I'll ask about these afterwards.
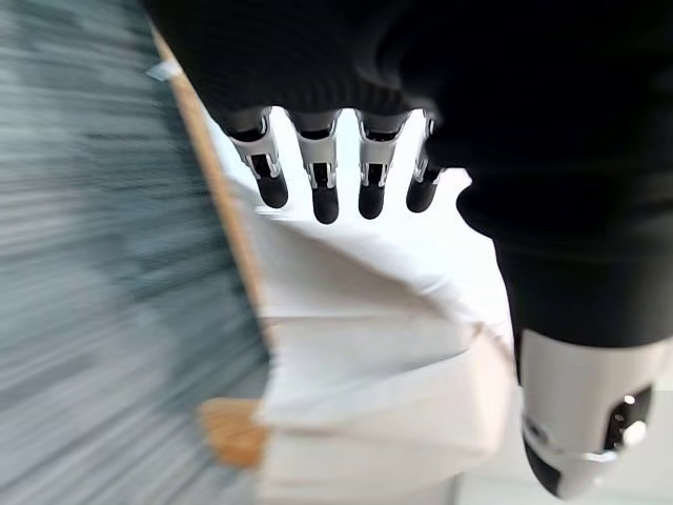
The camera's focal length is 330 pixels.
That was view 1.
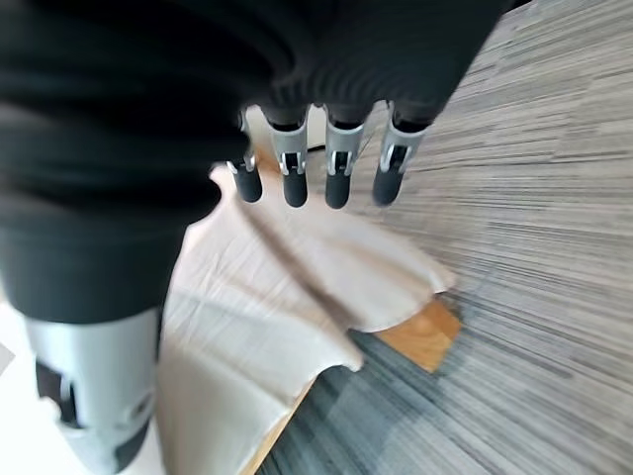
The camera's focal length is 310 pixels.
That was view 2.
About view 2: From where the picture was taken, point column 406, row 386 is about 62.6 cm away.
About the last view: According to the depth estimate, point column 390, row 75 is 7.2 cm from the camera.
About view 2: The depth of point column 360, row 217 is 48.8 cm.
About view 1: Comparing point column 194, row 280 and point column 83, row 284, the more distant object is point column 194, row 280.
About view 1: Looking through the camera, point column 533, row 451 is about 10.0 cm away.
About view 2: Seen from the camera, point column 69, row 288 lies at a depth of 6.1 cm.
